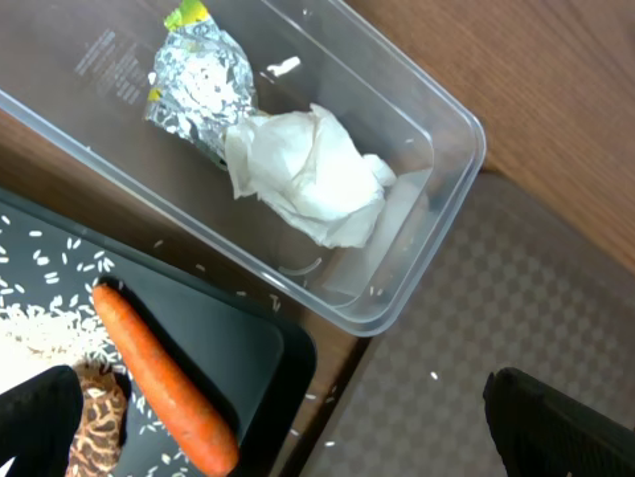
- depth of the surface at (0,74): 0.240 metres
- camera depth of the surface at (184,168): 0.275 metres
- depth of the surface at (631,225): 0.407 metres
